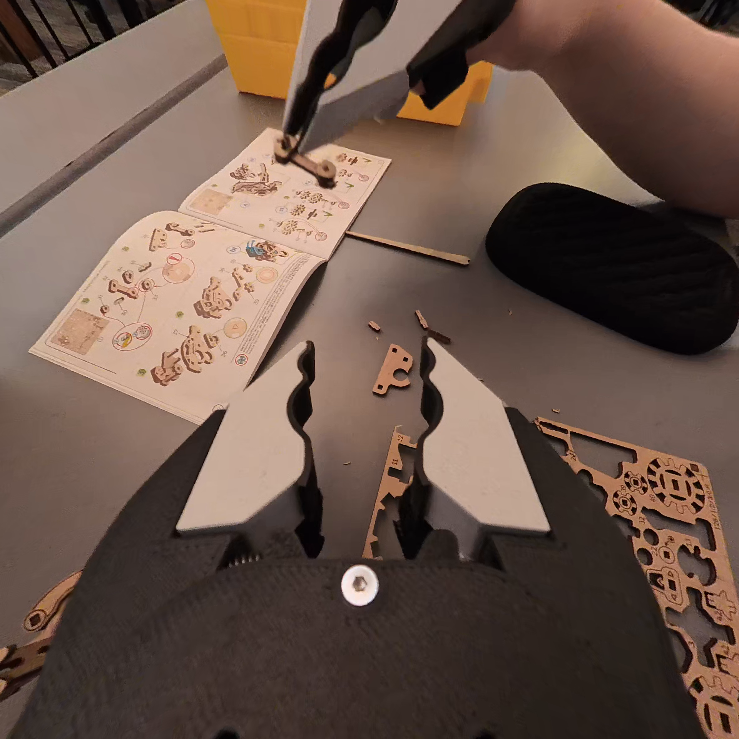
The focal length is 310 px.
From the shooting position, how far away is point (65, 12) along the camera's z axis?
2.209 meters

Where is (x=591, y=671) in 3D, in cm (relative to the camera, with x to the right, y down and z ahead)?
(3.0, 4.0, 4.1)

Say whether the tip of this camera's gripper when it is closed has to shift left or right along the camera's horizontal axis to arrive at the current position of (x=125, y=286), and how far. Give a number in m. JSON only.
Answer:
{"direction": "left", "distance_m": 0.168}

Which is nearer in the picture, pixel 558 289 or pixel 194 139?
pixel 558 289

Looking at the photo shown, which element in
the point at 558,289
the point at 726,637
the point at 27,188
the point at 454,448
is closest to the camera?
the point at 454,448

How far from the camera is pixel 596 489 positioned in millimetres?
175

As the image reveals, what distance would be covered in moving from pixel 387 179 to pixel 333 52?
154mm

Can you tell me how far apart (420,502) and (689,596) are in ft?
0.596

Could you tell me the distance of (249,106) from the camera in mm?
354

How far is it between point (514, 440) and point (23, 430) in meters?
0.253

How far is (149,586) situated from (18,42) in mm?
3161

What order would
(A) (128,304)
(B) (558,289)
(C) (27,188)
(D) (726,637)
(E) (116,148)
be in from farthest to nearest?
(E) (116,148) → (C) (27,188) → (B) (558,289) → (A) (128,304) → (D) (726,637)

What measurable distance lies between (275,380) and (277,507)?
0.047 meters

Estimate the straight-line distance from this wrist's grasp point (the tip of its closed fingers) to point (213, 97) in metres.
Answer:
0.409

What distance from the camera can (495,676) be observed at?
0.041 m

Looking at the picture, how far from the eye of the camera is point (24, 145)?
0.986ft

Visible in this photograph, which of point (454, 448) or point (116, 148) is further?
point (116, 148)

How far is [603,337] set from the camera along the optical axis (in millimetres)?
225

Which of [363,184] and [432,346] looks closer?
[432,346]

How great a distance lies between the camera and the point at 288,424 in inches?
3.43

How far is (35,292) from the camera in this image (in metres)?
0.220

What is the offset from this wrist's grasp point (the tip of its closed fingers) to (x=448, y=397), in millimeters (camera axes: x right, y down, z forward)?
(25, 23, -57)

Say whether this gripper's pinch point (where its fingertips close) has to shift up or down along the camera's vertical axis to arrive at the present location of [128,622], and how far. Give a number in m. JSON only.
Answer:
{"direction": "down", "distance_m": 0.055}

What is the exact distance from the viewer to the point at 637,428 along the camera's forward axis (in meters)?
0.192

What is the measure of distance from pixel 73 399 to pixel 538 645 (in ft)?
0.810

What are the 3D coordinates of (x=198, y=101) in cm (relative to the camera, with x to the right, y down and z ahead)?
(-19.5, -30.7, 35.5)

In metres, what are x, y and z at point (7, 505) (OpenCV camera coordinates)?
(-0.184, 0.069, 0.158)
